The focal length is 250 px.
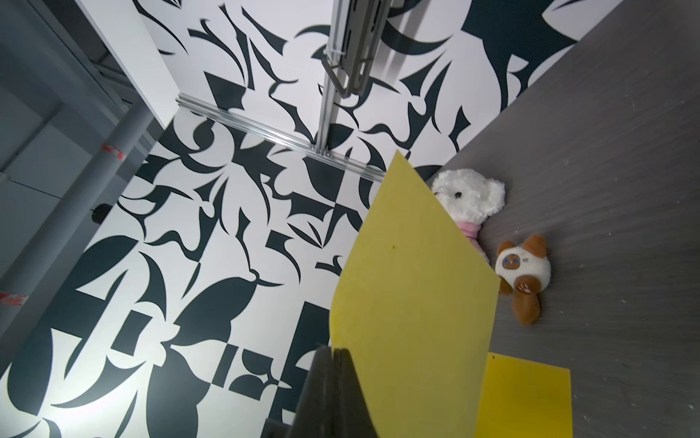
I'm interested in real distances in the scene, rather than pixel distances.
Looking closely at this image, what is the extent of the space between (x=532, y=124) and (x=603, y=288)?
0.30 metres

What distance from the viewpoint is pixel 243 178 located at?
0.85 meters

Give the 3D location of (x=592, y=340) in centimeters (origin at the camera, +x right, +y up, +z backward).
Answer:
(27.0, -11.8, -25.8)

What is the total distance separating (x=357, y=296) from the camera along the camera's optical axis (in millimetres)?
101

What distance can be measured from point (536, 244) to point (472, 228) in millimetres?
160

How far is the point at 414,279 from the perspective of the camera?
0.403 ft

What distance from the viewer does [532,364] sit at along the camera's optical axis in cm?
31.2

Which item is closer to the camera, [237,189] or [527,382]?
[527,382]

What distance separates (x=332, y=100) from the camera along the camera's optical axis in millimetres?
678

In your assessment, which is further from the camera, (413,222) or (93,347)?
(93,347)

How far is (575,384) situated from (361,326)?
0.32m

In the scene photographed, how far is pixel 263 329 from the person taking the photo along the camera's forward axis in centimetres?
71.7

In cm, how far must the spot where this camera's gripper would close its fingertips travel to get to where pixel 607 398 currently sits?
31.2

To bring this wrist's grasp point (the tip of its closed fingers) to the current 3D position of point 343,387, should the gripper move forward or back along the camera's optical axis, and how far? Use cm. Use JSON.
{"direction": "back", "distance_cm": 2.2}

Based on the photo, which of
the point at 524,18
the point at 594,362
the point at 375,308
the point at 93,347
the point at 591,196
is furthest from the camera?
the point at 93,347

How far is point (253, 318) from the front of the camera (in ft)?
2.37

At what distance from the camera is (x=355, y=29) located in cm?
45.5

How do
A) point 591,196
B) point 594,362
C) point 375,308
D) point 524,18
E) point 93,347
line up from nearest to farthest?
point 375,308 → point 594,362 → point 591,196 → point 524,18 → point 93,347

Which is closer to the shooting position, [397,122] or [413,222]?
[413,222]

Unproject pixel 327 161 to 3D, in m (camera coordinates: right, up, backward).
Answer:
(-0.038, 0.206, -0.912)

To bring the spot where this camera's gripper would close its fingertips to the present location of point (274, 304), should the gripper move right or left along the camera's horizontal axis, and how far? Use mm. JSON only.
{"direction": "left", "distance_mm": 191}

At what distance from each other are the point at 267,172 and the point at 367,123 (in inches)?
15.16

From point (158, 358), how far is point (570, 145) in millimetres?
980

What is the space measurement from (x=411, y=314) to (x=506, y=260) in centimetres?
31.7

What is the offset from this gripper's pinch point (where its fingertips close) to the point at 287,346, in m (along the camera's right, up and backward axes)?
(-0.147, -0.289, -0.619)

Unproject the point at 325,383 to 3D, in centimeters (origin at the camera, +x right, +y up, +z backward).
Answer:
(-0.4, -4.7, -7.6)

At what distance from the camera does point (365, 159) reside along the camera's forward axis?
2.892 feet
